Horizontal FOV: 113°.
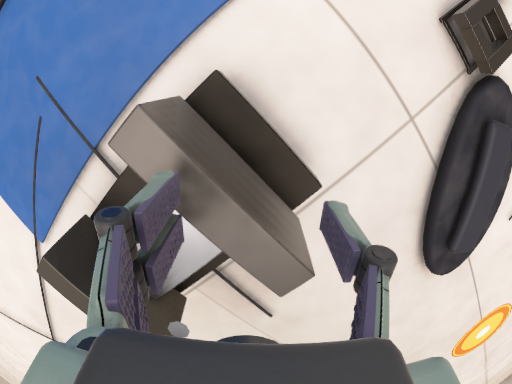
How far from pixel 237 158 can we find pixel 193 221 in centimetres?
8.3

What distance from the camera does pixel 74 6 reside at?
0.717 ft

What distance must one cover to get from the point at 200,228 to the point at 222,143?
0.281ft

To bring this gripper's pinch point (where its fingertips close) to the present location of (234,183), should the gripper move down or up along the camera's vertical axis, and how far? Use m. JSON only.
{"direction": "up", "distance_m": 0.022}

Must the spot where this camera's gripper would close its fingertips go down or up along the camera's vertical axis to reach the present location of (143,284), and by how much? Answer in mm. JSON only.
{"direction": "down", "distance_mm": 24}

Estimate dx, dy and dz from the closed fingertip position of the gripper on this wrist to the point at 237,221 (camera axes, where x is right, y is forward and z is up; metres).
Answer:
(-0.009, 0.032, -0.002)

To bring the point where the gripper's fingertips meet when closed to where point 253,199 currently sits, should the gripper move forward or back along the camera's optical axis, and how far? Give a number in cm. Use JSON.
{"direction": "forward", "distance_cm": 5.5}

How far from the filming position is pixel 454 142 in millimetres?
281

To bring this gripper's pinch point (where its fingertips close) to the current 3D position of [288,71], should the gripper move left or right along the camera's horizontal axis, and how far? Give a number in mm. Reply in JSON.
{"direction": "right", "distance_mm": 40}

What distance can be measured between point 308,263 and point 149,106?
0.16 meters

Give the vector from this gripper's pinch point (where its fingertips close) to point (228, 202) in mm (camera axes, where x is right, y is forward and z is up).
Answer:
(-14, 27, 10)

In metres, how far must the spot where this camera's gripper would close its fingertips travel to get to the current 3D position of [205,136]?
0.09

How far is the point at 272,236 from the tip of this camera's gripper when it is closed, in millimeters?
42

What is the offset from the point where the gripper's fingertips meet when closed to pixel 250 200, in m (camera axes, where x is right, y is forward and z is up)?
(-0.001, 0.048, 0.011)

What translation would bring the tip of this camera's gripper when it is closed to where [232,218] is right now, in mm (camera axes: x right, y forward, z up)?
(-12, 32, 0)

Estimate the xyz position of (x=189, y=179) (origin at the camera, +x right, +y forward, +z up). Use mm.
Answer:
(-40, 152, 8)

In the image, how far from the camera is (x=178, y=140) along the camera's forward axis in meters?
0.15

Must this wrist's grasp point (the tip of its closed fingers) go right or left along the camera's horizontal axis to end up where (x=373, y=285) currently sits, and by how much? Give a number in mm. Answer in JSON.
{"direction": "right", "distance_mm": 43}

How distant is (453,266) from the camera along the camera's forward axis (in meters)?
0.36

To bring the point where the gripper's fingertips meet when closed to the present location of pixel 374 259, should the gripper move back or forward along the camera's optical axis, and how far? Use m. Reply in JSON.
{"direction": "back", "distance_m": 0.041}
